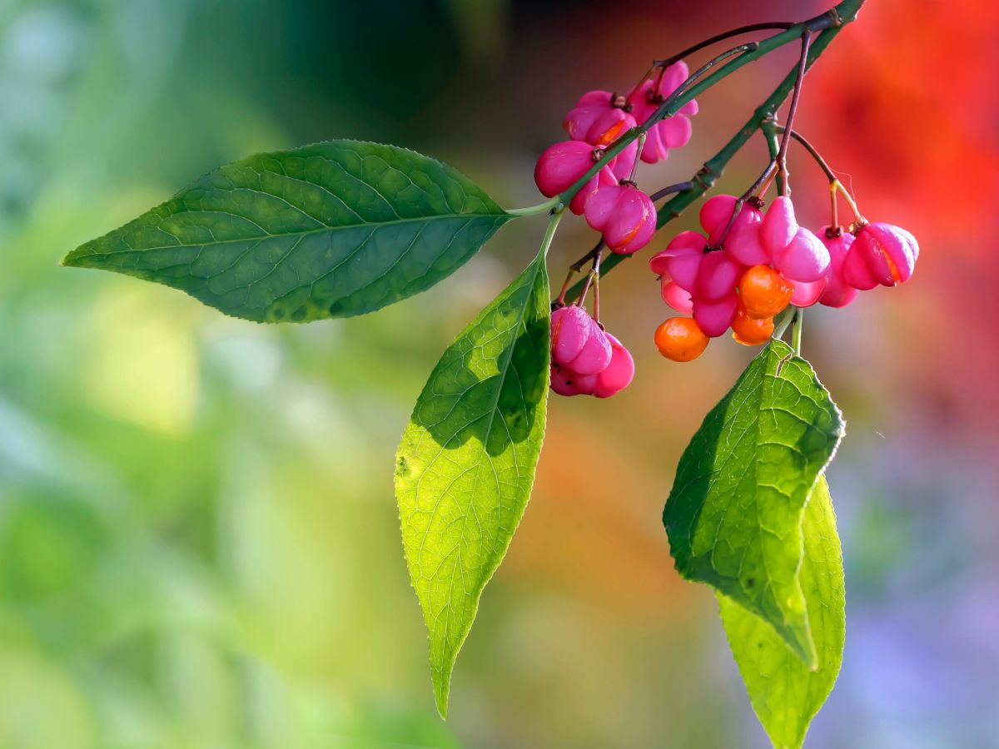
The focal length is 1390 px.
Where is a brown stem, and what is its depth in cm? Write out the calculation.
Position in the image: (793, 109)
Edges: (785, 190), (807, 29)
Apparent span = √((807 − 785)² + (190 − 29)²) = 162 px
True span ≈ 2.0 cm
Depth = focal length × true span / apparent span = 1390 × 2.0 / 162 = 17.2 cm
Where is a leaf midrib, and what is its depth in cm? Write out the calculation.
Position in the image: (268, 235)
Edges: (64, 263), (508, 215)
Apparent span = √((508 − 64)² + (263 − 215)²) = 447 px
True span ≈ 5.0 cm
Depth = focal length × true span / apparent span = 1390 × 5.0 / 447 = 15.5 cm
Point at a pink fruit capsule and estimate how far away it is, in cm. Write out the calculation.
Position in the image: (668, 125)
Edges: (659, 160), (665, 68)
Apparent span = √((665 − 659)² + (160 − 68)²) = 92 px
True span ≈ 1.4 cm
Depth = focal length × true span / apparent span = 1390 × 1.4 / 92 = 21.2 cm
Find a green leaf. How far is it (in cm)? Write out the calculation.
Position in the image: (471, 459)
Edges: (439, 711), (544, 251)
Apparent span = √((544 − 439)² + (711 − 251)²) = 472 px
True span ≈ 5.6 cm
Depth = focal length × true span / apparent span = 1390 × 5.6 / 472 = 16.5 cm
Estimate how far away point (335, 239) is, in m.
0.167
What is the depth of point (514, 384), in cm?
16.6
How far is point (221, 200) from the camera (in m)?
0.164
